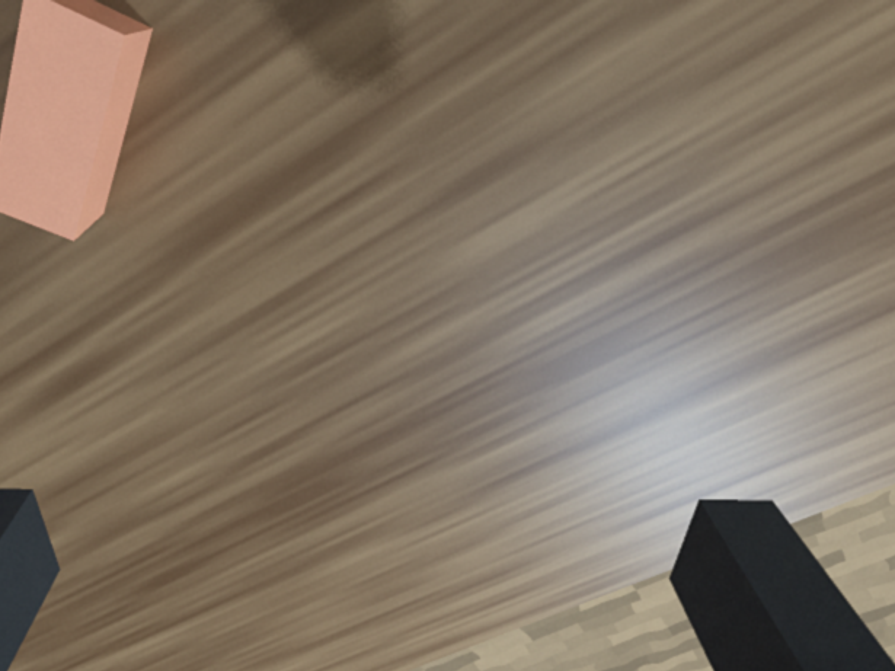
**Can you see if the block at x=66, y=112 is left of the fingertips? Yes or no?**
yes

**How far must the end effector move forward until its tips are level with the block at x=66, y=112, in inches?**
approximately 2 in

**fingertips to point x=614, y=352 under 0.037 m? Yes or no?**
no

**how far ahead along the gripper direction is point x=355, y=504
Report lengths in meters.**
approximately 0.06 m

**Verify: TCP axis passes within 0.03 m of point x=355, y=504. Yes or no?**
no

